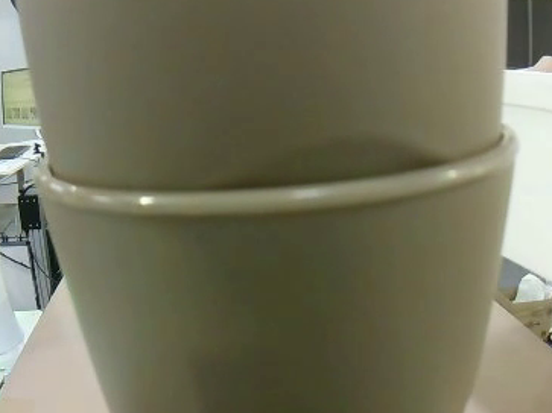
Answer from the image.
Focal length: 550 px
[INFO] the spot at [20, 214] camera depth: 222.6 cm
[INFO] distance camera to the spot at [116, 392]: 7.5 cm
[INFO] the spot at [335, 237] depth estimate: 5.6 cm
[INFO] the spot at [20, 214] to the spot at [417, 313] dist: 244.6 cm
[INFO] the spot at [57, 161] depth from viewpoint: 6.3 cm
